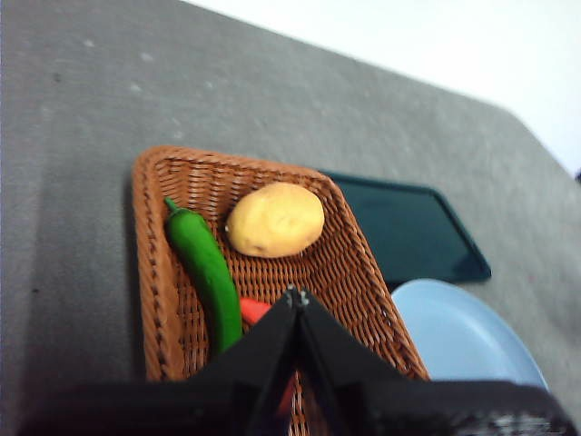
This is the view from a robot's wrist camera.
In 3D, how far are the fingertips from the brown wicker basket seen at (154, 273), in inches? 6.5
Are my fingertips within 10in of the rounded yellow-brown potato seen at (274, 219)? yep
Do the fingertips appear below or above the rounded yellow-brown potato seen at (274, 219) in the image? below
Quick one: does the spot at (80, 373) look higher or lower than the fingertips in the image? lower
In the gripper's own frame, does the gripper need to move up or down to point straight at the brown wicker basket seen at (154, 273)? down
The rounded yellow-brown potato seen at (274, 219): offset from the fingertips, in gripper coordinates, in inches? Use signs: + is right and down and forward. [-0.8, 1.8, 8.1]
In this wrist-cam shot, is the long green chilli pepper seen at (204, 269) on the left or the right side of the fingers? left
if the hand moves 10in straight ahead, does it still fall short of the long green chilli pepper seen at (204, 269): nope
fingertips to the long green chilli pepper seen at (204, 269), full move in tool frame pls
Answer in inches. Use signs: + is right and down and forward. [-2.8, 2.8, 6.7]
